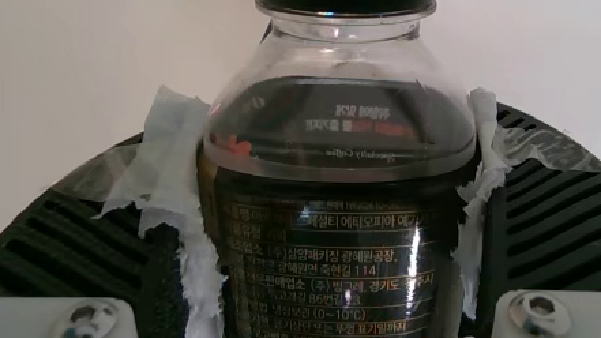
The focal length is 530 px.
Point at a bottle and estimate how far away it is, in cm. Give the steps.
Position in the image: (330, 260)
Endpoints: (198, 175), (472, 175)
Size in the image = 472 − 198 = 274 px
True size ≈ 5.2 cm
Distance = focal length × true size / size in the image = 530 × 5.2 / 274 = 10.1 cm
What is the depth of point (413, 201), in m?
0.094
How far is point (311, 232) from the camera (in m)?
0.093
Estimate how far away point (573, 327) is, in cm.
6.4
